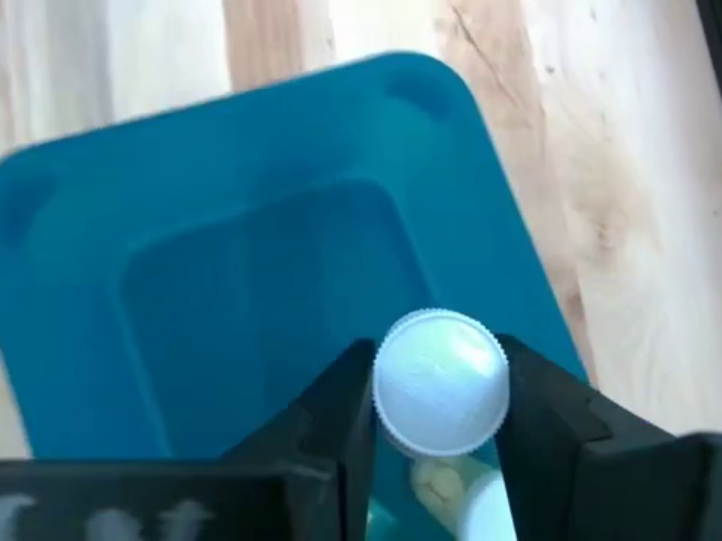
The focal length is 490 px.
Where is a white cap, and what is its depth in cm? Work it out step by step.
Position in the image: (439, 362)
Edges: (440, 309), (440, 455)
Span in pixels = 455 - 309 = 146 px
True span: about 2.6 cm
Depth = focal length * true span / span in pixels = 490 * 2.6 / 146 = 8.7 cm
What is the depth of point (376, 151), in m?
0.185
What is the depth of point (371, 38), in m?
0.210
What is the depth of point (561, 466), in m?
0.065
